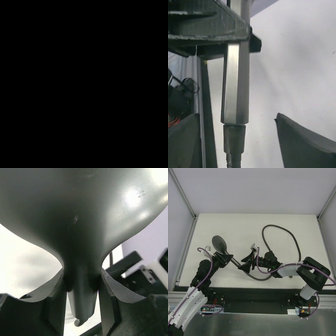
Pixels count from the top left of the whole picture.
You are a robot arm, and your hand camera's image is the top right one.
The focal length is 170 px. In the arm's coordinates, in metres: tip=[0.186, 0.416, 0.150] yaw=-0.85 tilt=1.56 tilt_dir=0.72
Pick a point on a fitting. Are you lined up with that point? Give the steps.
Fitting: pixel (236, 83)
Spot straight below the gripper: (236, 115)
Error right in the image ≈ 0.010 m
Error up in the image ≈ 0.019 m
Image right, in the arm's axes = (cos(yaw), sin(yaw)) = (cos(-0.85), sin(-0.85)) = (0.660, -0.751)
Image up, in the arm's axes = (-sin(yaw), cos(yaw)) = (0.751, 0.660)
Move = error right * image right + error up * image up = 0.010 * (0.660, -0.751) + 0.019 * (0.751, 0.660) = (0.021, 0.005) m
Target = tip + move = (0.186, 0.416) + (0.021, 0.005) = (0.207, 0.421) m
Distance to move = sqrt(0.021^2 + 0.005^2) = 0.022 m
Lined up (within 0.02 m)? 0.022 >= 0.02, so no
